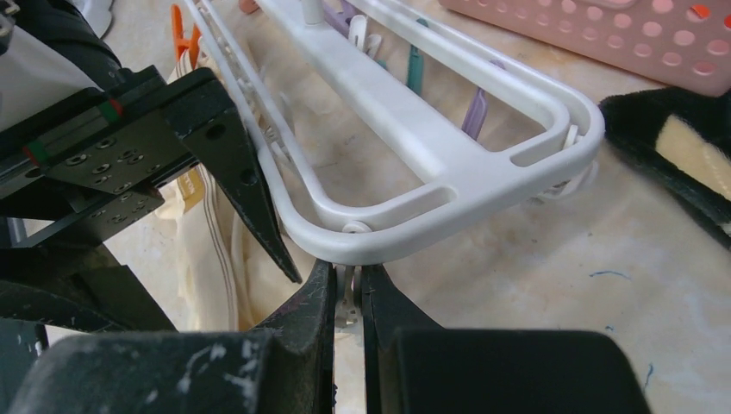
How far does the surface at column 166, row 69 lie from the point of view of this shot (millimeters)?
396 mm or so.
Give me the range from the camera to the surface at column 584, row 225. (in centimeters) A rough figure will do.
21 cm.
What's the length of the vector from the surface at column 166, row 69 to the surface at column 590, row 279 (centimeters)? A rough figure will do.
That's roughly 43 cm.
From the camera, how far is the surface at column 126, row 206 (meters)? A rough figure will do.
Around 0.17 m.
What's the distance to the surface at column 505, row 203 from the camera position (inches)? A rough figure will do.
5 in.
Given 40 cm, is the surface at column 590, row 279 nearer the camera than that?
yes
